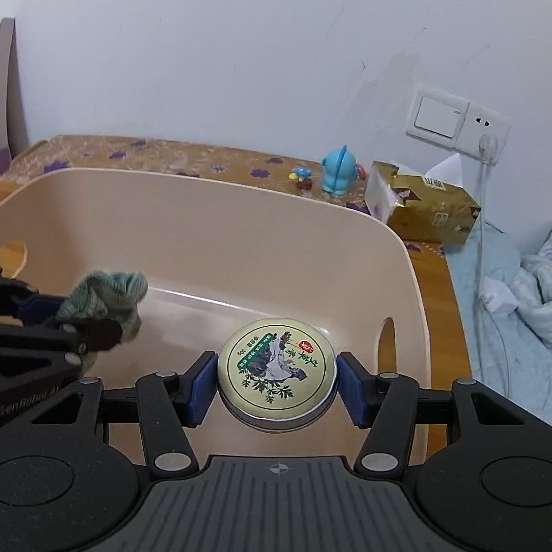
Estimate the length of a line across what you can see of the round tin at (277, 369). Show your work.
Physical size ≈ 4.5 cm
Endpoints: (277, 318), (277, 432)
Size in pixels = 432 − 318 = 114 px
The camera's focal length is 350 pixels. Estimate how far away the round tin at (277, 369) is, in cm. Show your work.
Distance = focal length × physical size ÷ size in pixels = 350 × 4.5 ÷ 114 = 13.8 cm
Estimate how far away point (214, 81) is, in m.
0.499
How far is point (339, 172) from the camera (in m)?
0.467
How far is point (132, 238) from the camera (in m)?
0.288
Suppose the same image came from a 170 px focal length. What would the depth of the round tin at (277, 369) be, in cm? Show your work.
Distance = focal length × physical size ÷ size in pixels = 170 × 4.5 ÷ 114 = 6.7 cm
